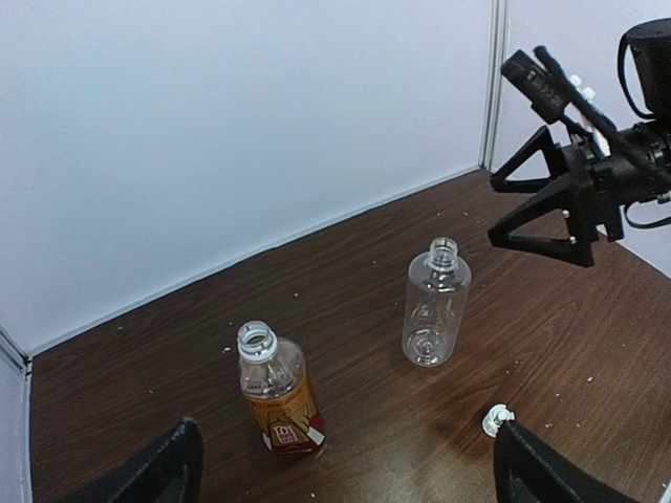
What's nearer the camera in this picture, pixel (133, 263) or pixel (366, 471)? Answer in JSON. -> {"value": "pixel (366, 471)"}
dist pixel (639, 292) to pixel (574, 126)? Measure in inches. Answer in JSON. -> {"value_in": 18.2}
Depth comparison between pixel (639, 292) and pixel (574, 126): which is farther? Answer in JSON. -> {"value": "pixel (639, 292)"}
